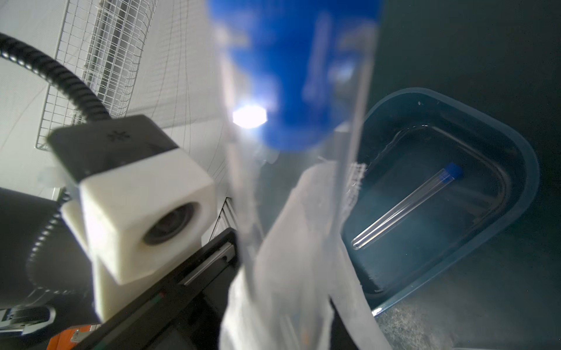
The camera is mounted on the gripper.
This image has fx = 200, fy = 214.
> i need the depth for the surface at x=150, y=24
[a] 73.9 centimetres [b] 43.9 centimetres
[b] 43.9 centimetres
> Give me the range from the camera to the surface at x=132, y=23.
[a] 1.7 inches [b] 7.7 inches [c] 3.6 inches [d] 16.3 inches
[d] 16.3 inches
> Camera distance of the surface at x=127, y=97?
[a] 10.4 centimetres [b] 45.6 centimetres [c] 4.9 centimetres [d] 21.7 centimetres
[b] 45.6 centimetres
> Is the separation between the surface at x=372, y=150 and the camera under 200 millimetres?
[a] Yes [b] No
[b] No
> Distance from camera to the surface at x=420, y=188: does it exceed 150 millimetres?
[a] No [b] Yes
[b] Yes
